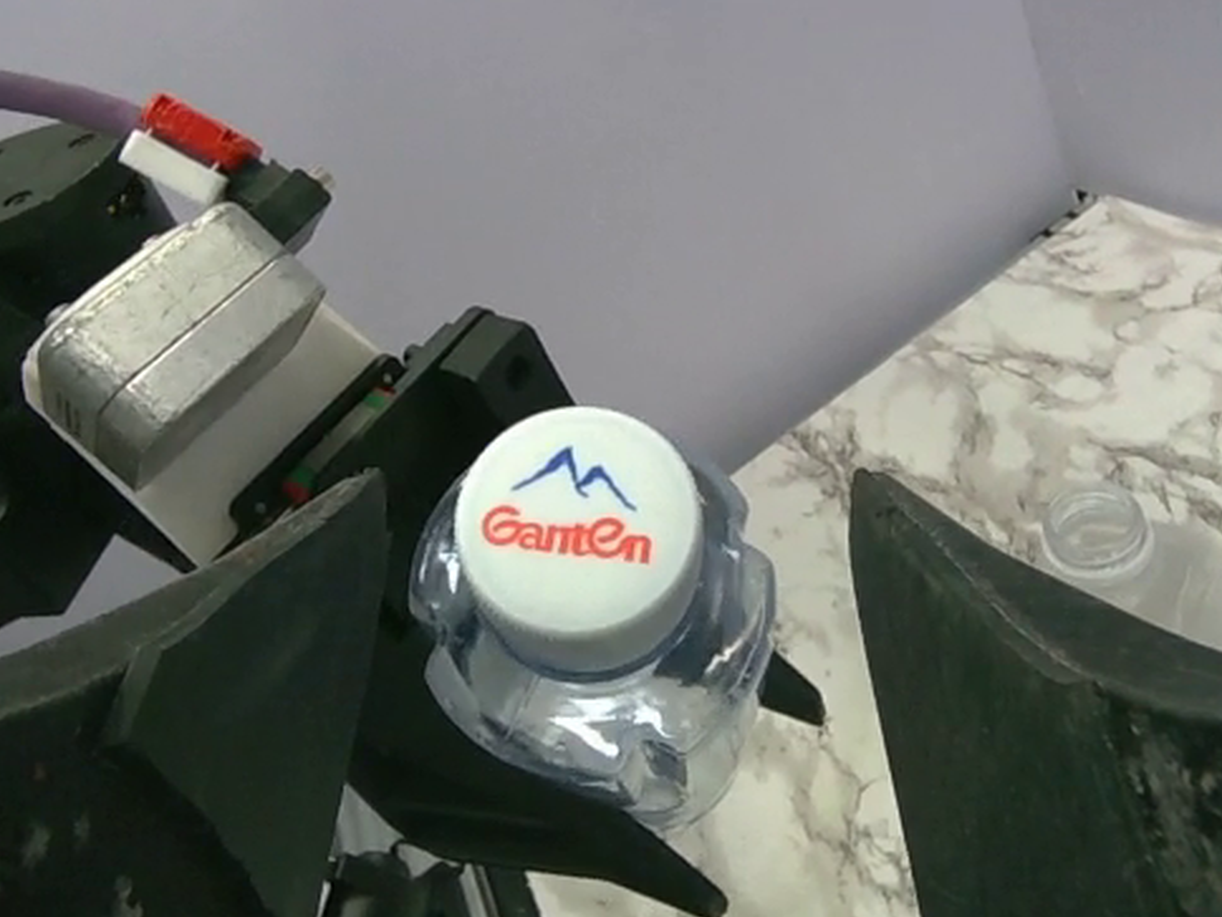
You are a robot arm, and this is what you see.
Q: Looking at the white cap seen at (576,511), how wide is it?
A: Approximately 2.9 centimetres
Q: Need depth of the bottle seen at (592,594) from the camera.
A: Approximately 11.6 centimetres
Q: Checking: how far is the white cap seen at (576,511) from the bottle seen at (592,594)?
A: Approximately 1.0 centimetres
Q: Say the depth of the white cap seen at (576,511).
A: Approximately 12.0 centimetres
